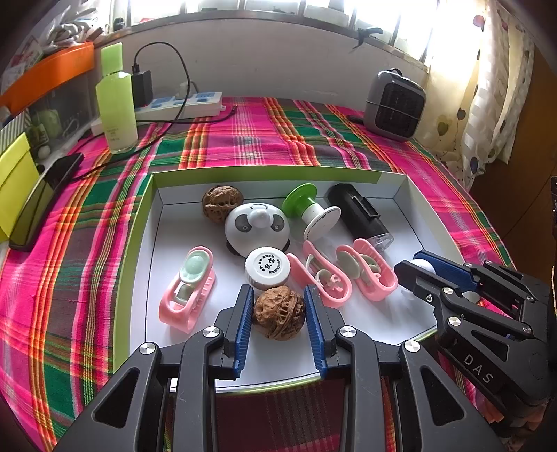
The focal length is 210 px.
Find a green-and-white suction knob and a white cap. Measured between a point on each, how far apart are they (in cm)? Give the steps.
Green-and-white suction knob: at (300, 203), depth ≈ 15.1 cm
White cap: at (267, 266), depth ≈ 12.3 cm
Gap in the image plane ≈ 4.6 cm
Depth gap = 15.1 - 12.3 = 2.8 cm
Straight-line distance = sqrt(gap in the image plane^2 + depth gap^2) = sqrt(4.6^2 + 2.8^2) = 5.4 cm
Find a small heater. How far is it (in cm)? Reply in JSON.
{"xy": [395, 104], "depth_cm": 29.1}
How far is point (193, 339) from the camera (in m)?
0.072
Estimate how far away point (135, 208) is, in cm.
15.8
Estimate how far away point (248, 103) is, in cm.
35.6
